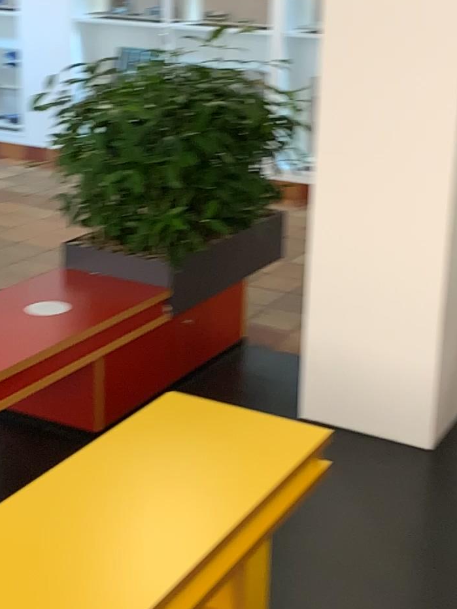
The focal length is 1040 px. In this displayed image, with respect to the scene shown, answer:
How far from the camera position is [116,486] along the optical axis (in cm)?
244

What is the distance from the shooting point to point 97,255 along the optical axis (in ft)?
13.3

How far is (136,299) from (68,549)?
5.59 ft

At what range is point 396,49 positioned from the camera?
130 inches

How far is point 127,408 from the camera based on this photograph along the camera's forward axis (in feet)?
12.6

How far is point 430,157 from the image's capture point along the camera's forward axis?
131 inches

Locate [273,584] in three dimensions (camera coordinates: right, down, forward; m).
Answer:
(0.12, 0.75, 2.87)

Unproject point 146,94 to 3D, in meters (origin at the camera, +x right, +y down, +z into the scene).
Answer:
(-0.30, -0.78, 3.84)

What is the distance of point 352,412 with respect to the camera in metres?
3.76

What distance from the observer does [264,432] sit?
2729 millimetres

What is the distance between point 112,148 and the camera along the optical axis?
3772 millimetres

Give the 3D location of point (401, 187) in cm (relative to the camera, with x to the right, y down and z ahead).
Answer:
(57, -39, 341)

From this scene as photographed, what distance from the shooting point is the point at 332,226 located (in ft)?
11.8
